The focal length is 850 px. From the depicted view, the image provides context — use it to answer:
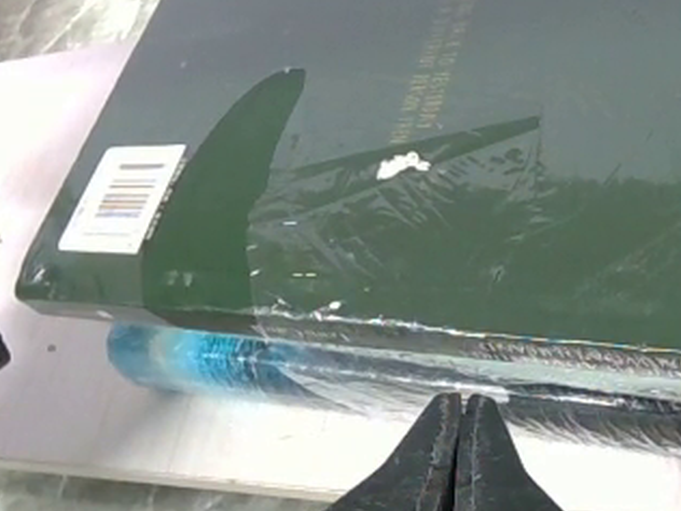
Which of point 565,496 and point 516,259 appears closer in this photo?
point 516,259

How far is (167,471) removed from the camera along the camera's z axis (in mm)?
282

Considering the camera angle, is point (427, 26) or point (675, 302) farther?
point (427, 26)

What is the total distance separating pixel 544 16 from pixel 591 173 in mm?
52

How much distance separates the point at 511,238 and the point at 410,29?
0.256ft

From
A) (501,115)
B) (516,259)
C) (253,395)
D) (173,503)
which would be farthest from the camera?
(173,503)

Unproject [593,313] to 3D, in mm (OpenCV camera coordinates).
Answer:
(49, 11, 160)

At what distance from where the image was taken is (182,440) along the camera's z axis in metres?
0.284

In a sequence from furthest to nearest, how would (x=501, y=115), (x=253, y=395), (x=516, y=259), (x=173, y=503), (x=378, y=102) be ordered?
(x=173, y=503), (x=253, y=395), (x=378, y=102), (x=501, y=115), (x=516, y=259)

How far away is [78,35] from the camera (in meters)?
0.584

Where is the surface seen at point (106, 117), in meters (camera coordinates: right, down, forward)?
(-0.070, -0.042, 0.279)

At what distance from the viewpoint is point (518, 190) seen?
0.606ft

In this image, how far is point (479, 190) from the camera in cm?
19.0

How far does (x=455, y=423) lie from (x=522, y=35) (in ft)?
0.391

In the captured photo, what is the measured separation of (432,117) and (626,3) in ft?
0.177

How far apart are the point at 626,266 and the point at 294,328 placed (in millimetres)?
78

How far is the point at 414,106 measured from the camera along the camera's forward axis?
21.4 cm

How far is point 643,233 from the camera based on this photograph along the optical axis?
0.538 feet

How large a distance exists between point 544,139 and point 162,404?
6.64 inches

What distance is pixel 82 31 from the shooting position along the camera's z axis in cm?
58.3

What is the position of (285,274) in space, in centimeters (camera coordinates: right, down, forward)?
(-1.2, 0.5, 20.6)

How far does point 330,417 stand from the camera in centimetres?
25.7
